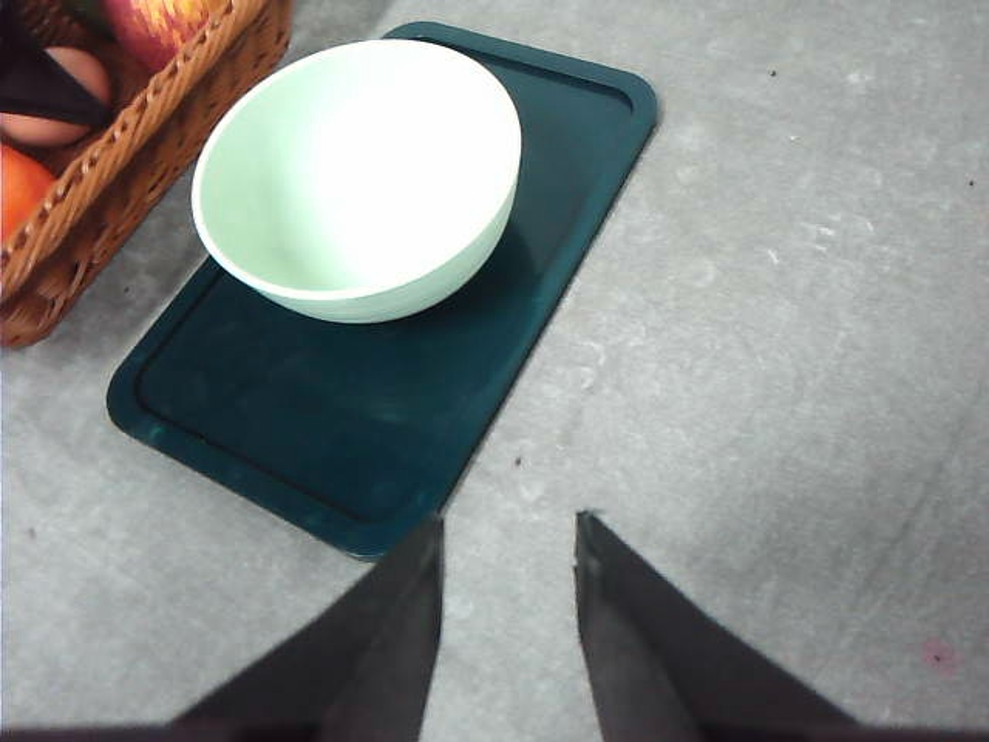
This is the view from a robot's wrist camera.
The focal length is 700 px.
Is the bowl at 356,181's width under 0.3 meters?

Yes.

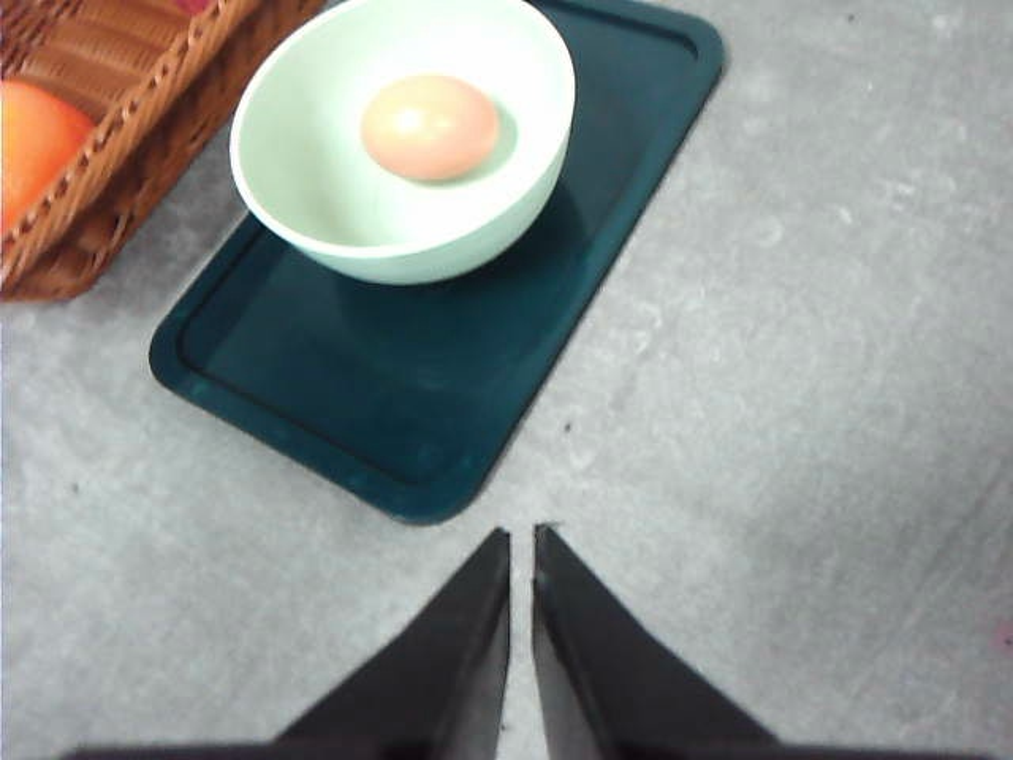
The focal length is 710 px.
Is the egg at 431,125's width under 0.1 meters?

Yes.

